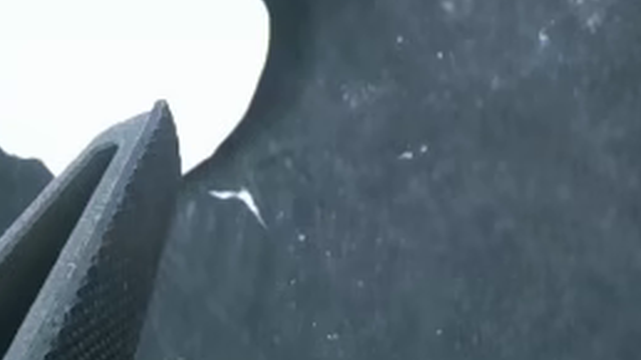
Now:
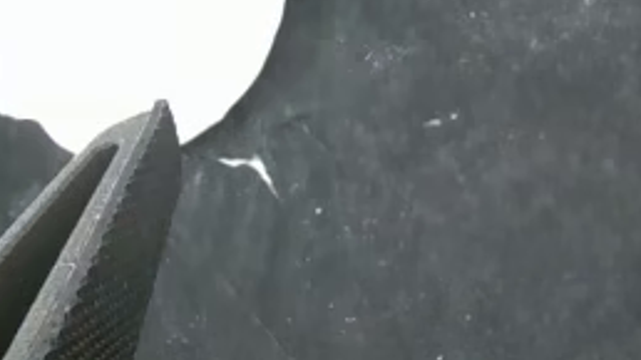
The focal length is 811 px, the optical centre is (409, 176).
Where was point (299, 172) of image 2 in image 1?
[284, 203]
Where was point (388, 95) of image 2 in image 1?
[365, 131]
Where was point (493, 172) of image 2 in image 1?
[460, 199]
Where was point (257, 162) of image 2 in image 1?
[245, 194]
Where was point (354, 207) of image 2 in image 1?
[334, 233]
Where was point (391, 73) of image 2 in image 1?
[367, 110]
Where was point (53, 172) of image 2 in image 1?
hidden
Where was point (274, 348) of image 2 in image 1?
out of view
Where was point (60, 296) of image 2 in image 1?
on the gripper
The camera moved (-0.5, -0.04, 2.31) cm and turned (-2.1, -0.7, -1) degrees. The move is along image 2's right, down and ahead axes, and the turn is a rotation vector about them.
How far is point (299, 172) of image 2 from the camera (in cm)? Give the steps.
Same point in image 1: (284, 203)
Lens distortion: small
Corrected for the turn = (284, 203) rotated by (2.1, 0.7, 1) degrees = (294, 171)
Parallax in x = 294 - 299 = -5 px, too small to triangulate
Estimated depth ~ 25.2 cm
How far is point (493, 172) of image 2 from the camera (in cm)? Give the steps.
Same point in image 1: (460, 199)
Lens distortion: small
Corrected for the turn = (460, 199) rotated by (2.1, 0.7, 1) degrees = (470, 170)
Parallax in x = 470 - 493 = -23 px
Pixels from centre = 470 - 409 = 61 px
Depth = (focal length * move right - pixels from centre * move ahead) / parallax = (811 * (-0.5) - 61 * 2.31) / (-23) = (-405.5 - 140.91) / (-23) = -546.41 / (-23) = 23.8 cm
